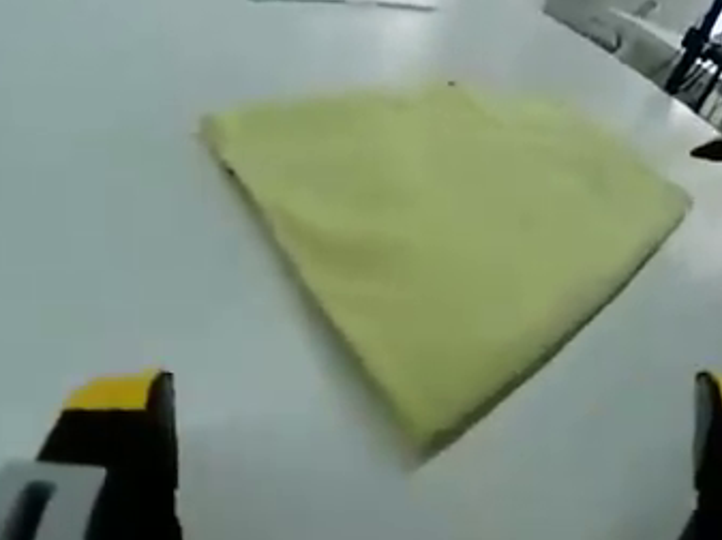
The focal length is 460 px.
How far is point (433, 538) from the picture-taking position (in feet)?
0.45

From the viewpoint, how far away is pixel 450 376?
0.18 metres

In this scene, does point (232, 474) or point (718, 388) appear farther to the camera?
point (232, 474)

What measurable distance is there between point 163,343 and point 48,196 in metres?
0.11

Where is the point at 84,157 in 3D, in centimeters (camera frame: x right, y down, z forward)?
(-15.8, -5.4, 21.4)

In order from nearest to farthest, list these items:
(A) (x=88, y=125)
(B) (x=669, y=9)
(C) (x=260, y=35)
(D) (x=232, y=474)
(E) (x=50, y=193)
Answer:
1. (D) (x=232, y=474)
2. (E) (x=50, y=193)
3. (A) (x=88, y=125)
4. (C) (x=260, y=35)
5. (B) (x=669, y=9)

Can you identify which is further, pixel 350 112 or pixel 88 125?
pixel 350 112

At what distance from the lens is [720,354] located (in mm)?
227

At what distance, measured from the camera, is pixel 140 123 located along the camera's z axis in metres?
0.24

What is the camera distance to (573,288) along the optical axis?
0.24 m

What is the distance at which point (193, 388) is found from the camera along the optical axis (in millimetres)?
157

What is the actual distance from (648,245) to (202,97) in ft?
1.11

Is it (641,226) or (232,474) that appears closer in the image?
(232,474)

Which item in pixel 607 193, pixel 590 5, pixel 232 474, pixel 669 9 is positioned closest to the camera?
pixel 232 474

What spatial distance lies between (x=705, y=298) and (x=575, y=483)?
20.6 centimetres

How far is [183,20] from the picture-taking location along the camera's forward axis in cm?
35.5

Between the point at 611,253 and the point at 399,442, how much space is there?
0.20 m

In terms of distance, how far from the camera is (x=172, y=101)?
0.27 m

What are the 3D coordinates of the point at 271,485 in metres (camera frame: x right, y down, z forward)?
(-0.033, 0.074, 0.141)

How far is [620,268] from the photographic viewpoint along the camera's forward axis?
10.17 inches

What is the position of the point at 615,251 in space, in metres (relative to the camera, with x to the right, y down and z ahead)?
(0.170, -0.007, 0.269)

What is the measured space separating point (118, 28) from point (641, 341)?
465 mm

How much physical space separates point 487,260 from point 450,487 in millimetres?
125
